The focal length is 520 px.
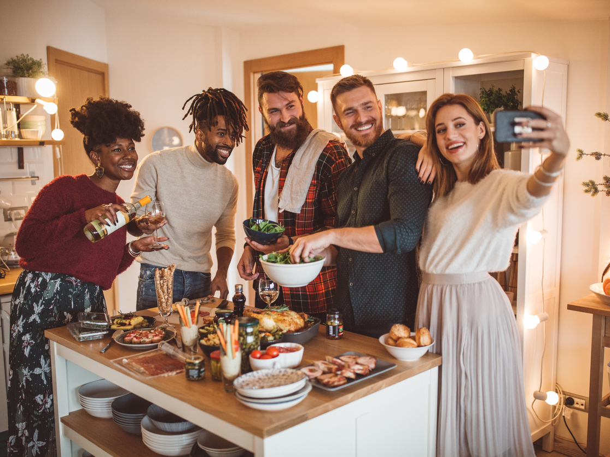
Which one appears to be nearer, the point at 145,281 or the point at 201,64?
the point at 145,281

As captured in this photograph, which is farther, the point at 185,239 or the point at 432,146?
the point at 185,239

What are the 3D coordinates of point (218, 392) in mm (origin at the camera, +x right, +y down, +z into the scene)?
(-240, 455, 1458)

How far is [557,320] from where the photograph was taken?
3.19 meters

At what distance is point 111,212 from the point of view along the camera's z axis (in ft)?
6.78

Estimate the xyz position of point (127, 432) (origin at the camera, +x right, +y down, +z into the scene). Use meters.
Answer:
(-0.67, 0.77, 1.98)

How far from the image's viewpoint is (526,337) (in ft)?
9.52

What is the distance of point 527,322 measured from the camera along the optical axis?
9.44 ft

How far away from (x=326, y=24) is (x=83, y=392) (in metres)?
3.20

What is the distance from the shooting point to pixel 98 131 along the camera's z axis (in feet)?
7.70

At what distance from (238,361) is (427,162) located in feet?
3.00

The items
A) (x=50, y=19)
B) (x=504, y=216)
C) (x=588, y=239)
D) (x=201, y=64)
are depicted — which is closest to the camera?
(x=504, y=216)

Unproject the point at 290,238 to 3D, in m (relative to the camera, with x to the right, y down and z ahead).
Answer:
(-0.06, 0.04, 2.19)

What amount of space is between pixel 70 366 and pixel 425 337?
147 centimetres

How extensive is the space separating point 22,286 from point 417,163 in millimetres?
1730

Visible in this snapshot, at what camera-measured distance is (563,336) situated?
10.5ft

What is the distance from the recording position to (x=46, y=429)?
7.44ft

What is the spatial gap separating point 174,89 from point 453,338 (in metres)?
3.76

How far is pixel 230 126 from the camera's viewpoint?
2677 millimetres

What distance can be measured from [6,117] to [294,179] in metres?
2.15

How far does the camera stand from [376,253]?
1925 mm

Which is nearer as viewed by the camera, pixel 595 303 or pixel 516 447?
pixel 516 447

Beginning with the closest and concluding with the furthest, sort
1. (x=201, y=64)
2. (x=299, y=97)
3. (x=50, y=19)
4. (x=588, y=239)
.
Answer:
(x=299, y=97) < (x=588, y=239) < (x=50, y=19) < (x=201, y=64)
